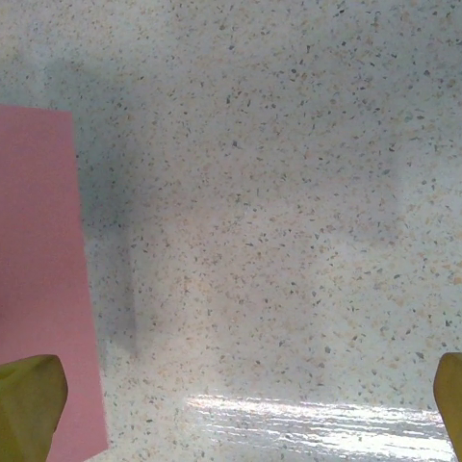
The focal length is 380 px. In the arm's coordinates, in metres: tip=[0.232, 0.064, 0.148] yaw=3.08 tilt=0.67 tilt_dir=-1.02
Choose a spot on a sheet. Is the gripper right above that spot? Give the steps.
Sheet: pixel (1, 270)
Where the gripper would land: (347, 308)
Offset right in the picture ≈ -0.119 m
Offset up in the picture ≈ 0.025 m
Picture right, in the arm's axes = (cos(yaw), sin(yaw)) = (cos(3.08), sin(3.08)) = (-0.998, 0.062)
Picture up, in the arm's axes = (-sin(yaw), cos(yaw)) = (-0.062, -0.998)
Move = offset right × picture right + offset up × picture up = -0.119 × (-0.998, 0.062) + 0.025 × (-0.062, -0.998) = (0.117, -0.032) m
Goal = tip + move = (0.232, 0.064) + (0.117, -0.032) = (0.349, 0.032) m
Distance to move = √(0.117² + (-0.032)²) = 0.121 m
Lined up (within 0.02 m)? 0.121 ≥ 0.02, so no
